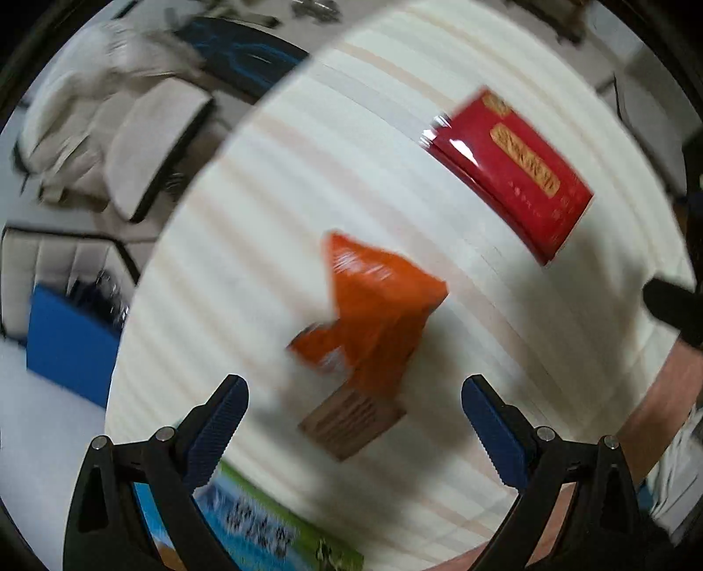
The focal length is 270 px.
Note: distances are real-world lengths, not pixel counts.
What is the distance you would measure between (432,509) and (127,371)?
30.7 cm

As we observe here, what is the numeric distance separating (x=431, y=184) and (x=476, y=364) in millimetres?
105

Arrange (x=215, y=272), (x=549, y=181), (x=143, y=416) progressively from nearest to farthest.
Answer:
1. (x=549, y=181)
2. (x=215, y=272)
3. (x=143, y=416)

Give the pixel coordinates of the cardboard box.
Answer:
(263, 527)

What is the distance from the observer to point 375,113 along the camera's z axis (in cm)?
13.3

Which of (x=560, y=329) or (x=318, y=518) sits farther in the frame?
(x=318, y=518)

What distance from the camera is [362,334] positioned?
0.488 feet

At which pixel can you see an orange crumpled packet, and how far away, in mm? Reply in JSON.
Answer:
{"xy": [373, 312], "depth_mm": 145}

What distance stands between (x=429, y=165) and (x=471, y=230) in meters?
0.043

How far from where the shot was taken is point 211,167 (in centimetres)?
15.3

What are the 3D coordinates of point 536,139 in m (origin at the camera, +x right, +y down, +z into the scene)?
(0.110, -0.095, 0.112)

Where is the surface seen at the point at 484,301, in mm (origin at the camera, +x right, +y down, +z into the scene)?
(73, 2, 137)

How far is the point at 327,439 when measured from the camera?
0.532ft

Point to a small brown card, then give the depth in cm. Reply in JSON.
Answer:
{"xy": [351, 421], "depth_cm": 15.8}

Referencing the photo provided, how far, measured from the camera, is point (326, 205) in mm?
145

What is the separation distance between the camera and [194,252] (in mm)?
162

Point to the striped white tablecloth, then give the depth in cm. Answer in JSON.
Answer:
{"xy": [263, 219], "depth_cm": 15.1}

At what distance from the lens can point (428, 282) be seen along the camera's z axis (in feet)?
0.457

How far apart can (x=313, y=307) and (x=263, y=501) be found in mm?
187

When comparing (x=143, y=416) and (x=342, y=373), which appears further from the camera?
(x=143, y=416)

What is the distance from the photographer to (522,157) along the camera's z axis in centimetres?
11.5

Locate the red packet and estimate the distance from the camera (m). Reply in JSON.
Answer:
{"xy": [509, 171], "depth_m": 0.118}
